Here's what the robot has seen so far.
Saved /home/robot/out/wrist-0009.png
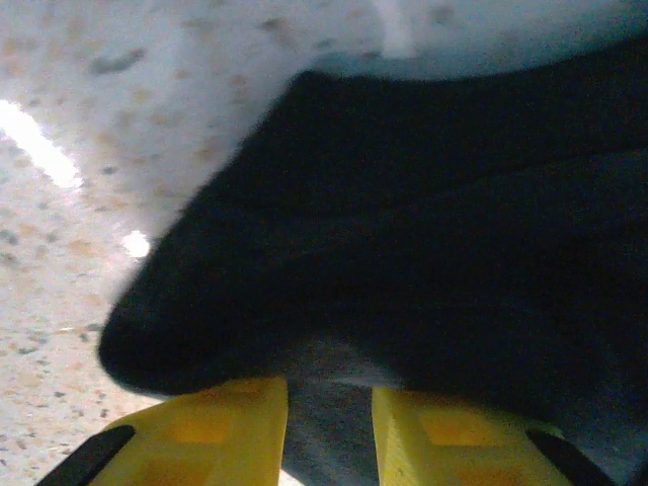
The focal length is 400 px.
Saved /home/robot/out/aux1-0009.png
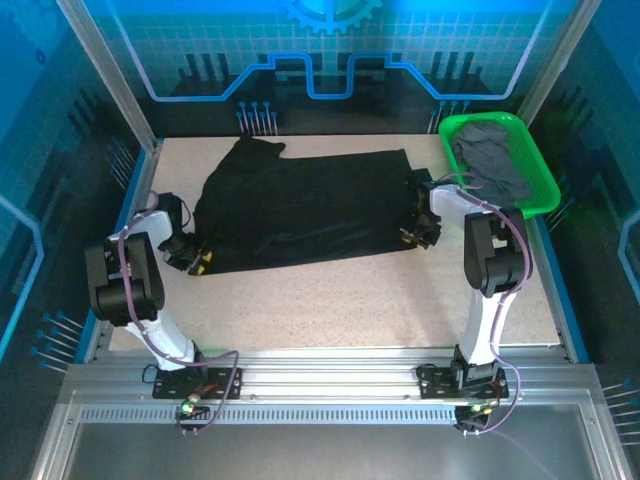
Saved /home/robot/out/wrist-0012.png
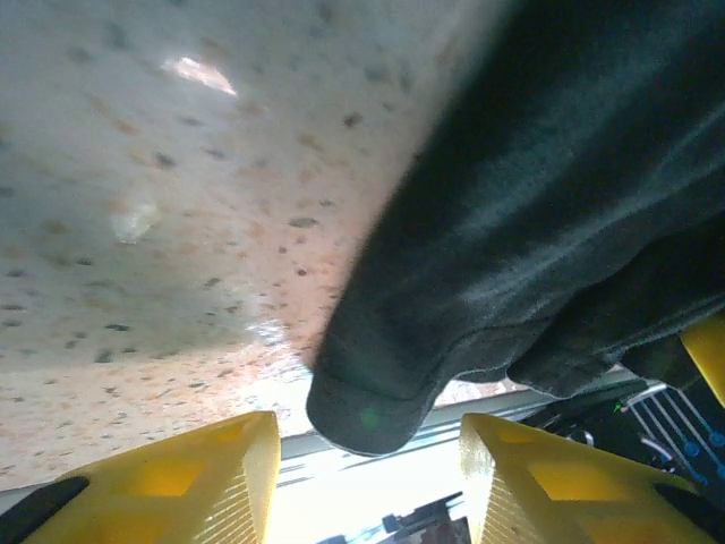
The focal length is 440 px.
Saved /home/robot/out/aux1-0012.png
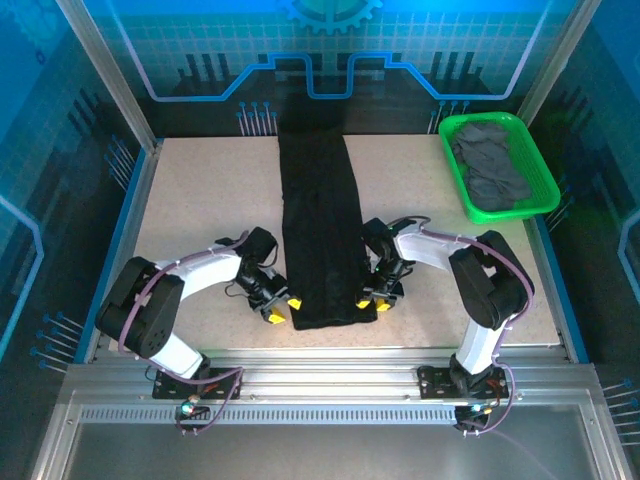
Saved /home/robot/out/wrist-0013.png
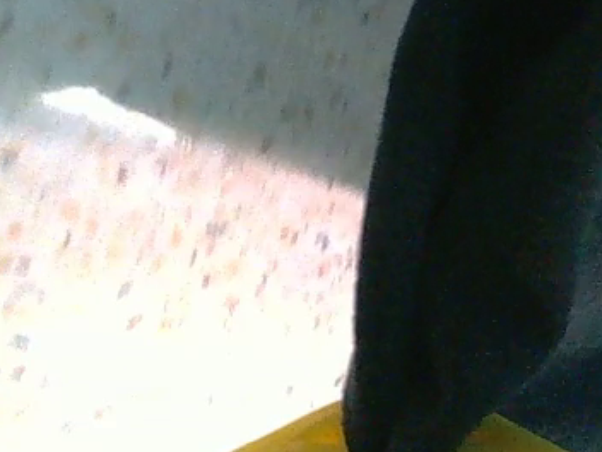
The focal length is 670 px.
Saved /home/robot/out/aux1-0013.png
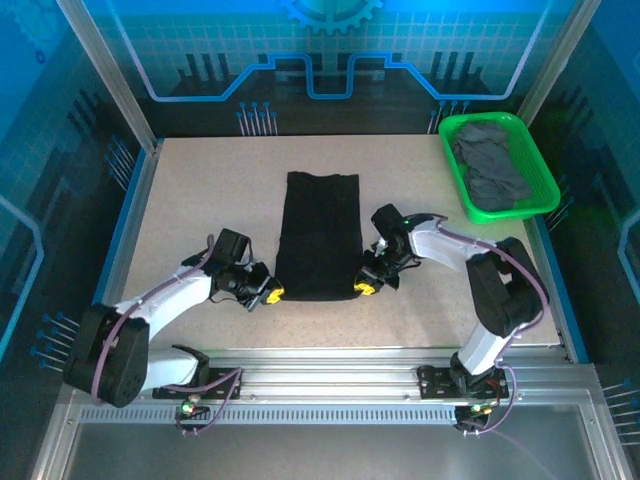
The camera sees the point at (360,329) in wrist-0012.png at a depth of 0.099 m.
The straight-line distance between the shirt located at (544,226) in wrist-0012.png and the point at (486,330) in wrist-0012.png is 0.046 m.
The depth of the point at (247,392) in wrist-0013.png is 0.178 m.
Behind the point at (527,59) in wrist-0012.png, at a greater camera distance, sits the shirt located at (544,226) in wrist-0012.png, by 0.023 m.
